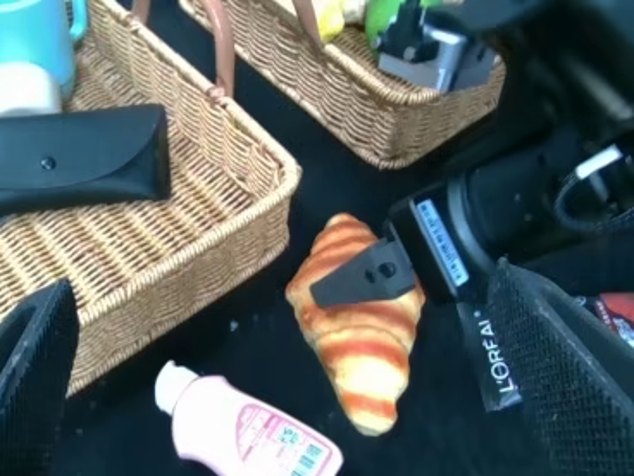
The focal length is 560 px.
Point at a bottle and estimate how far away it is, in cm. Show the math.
Position in the image: (269, 456)
Endpoints: (217, 473), (262, 402)
Apparent span = sqrt((262 - 217)^2 + (473 - 402)^2) = 84 px
True span ≈ 4.5 cm
Distance = focal length * true span / apparent span = 560 * 4.5 / 84 = 30.0 cm
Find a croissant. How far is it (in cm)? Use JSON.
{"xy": [360, 335], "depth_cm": 32.3}
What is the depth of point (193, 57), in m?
0.510
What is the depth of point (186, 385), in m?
0.320
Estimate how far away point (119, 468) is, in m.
0.320
